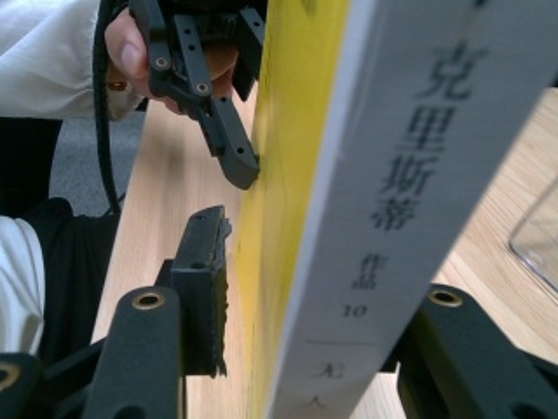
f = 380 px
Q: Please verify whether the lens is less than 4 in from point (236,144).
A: No.
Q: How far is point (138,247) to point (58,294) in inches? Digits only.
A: 3.2
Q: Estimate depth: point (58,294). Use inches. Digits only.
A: 10.2
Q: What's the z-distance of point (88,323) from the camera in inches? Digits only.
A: 10.4
